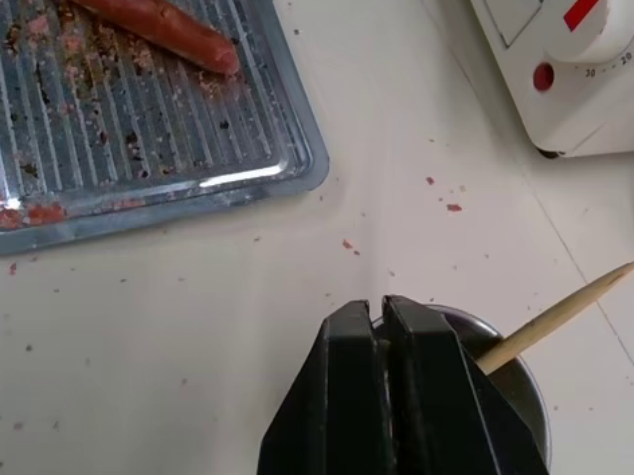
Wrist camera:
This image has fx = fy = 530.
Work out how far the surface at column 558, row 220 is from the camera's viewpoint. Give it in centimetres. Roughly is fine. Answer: roughly 30 centimetres
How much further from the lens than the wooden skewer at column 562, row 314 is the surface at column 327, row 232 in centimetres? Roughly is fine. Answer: roughly 13 centimetres
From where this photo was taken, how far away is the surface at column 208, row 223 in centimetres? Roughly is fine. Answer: roughly 23 centimetres
